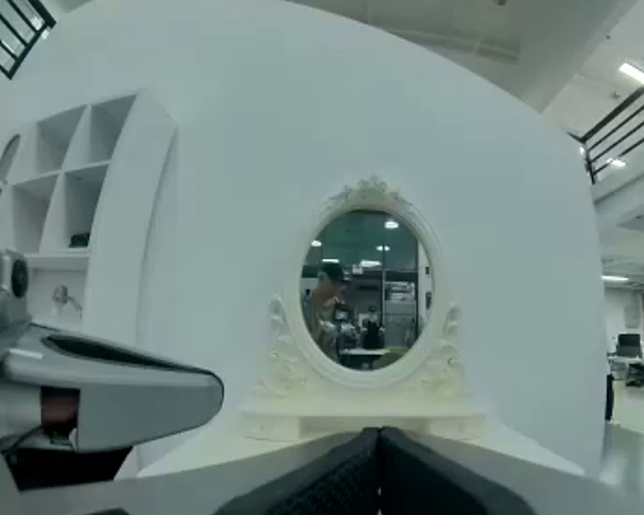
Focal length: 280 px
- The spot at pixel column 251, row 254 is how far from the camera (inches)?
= 43.1
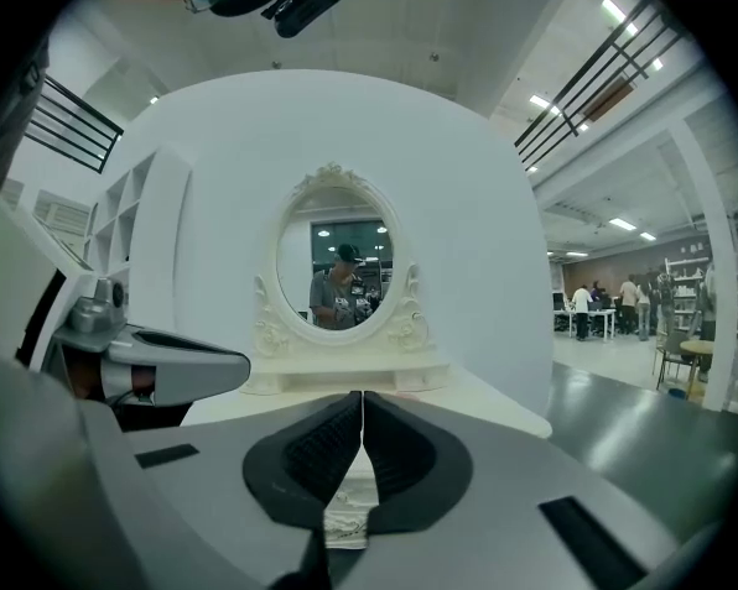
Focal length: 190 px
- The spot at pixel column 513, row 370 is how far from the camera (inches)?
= 29.1
